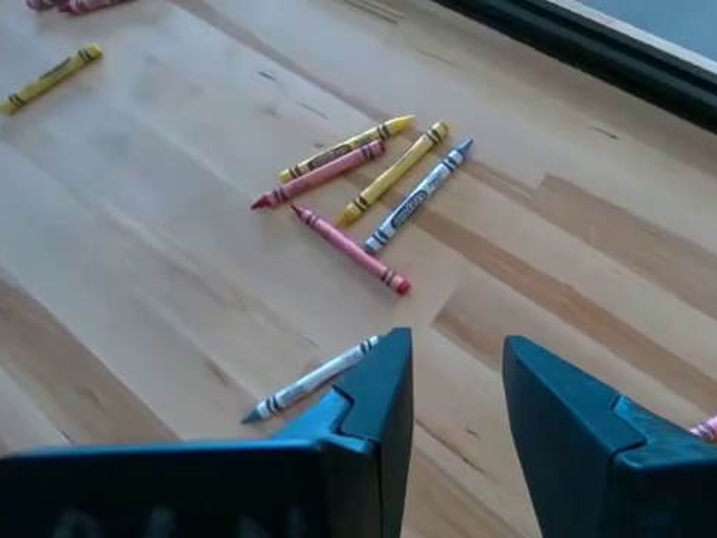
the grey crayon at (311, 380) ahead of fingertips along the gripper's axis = 132 millimetres
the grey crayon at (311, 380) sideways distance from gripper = left 73 millimetres
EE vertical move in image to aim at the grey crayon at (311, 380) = down
